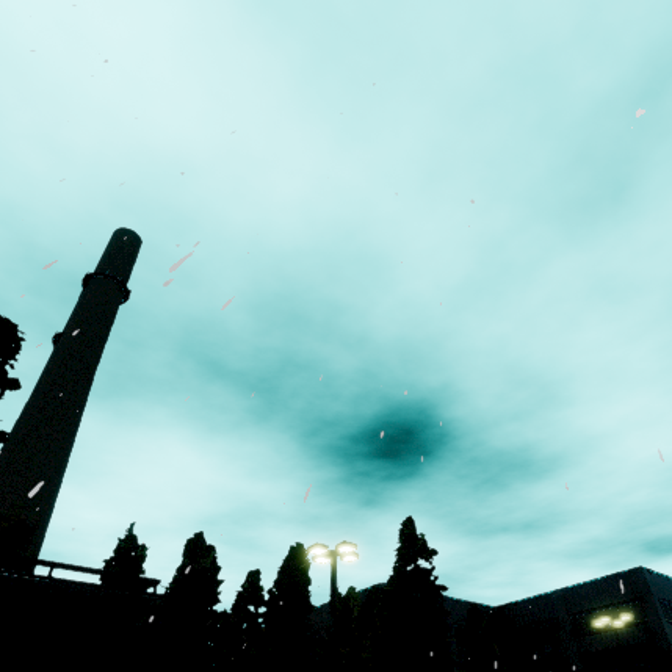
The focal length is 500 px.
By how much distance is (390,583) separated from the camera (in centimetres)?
2947

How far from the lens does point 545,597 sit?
46.6m

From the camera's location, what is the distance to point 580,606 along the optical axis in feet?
143

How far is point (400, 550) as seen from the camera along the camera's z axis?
29.5 m

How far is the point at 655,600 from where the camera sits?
39.2 meters

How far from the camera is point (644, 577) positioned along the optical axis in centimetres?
4031

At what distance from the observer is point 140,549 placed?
133 ft

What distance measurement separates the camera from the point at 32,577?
8738mm

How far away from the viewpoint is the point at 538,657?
44.7 meters
